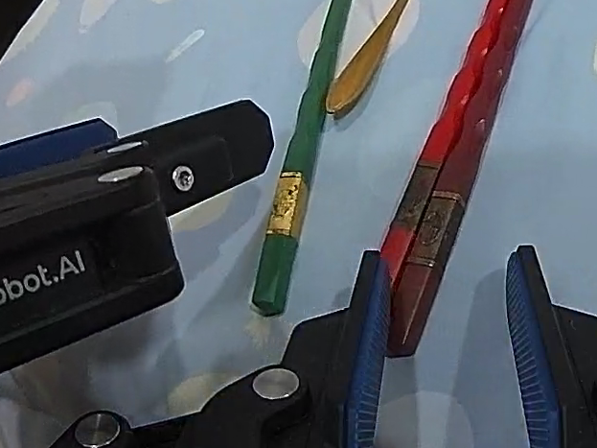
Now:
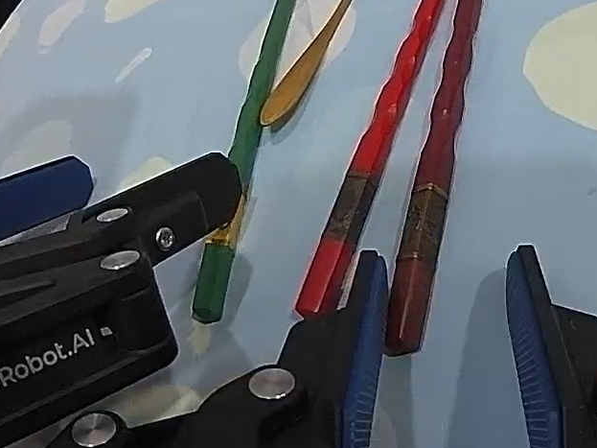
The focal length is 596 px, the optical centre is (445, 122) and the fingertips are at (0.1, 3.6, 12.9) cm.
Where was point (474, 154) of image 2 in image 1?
[546, 149]
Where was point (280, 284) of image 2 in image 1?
[345, 274]
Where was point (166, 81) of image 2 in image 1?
[217, 63]
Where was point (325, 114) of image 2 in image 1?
[391, 103]
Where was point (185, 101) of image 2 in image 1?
[238, 83]
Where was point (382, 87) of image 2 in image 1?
[453, 78]
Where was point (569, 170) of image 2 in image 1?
out of view
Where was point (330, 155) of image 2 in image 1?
[397, 145]
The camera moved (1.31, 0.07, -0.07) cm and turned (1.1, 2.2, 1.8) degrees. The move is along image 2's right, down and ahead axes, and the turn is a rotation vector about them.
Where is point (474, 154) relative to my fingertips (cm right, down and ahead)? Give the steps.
Match in image 1: (546, 149)
Lens distortion: small
Corrected for the turn = (546, 149) rotated by (-1.1, -2.2, -1.8) degrees = (524, 157)
Disparity in x = 524 − 474 = 50 px
Pixels from centre = 524 − 445 = 79 px
Depth = (focal length × move right − pixels from centre × move ahead) ÷ disparity = (596 × 1.31 − 79 × (-0.07)) ÷ 50 = (780.76 − (-5.53)) ÷ 50 = 786.29 ÷ 50 = 15.7 cm
Right of the camera = (x − centre x) × depth ÷ focal length = (474 − 445) × 15.7 ÷ 596 = 0.8 cm
Down from the camera = (y − centre y) × depth ÷ focal length = (154 − 122) × 15.7 ÷ 596 = 0.8 cm
From the fingertips = (right, down, depth) − fingertips = (0.8, 0.8, 15.7) − (0.1, 3.6, 12.9) = (0.7, -2.8, 2.8) cm
Would the fingertips close on that exact spot? no
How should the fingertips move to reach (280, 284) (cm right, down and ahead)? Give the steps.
Match in image 1: (345, 274)
Lens distortion: too large to triangulate
Depth ≈ 14.1 cm
Right of the camera ≈ -4.1 cm
Down from the camera ≈ 4.0 cm
From the fingertips = (right, down, depth) − fingertips = (-4.1, 4.0, 14.1) − (0.1, 3.6, 12.9) = (-4.2, 0.4, 1.2) cm
Would the fingertips close on that exact spot? maybe
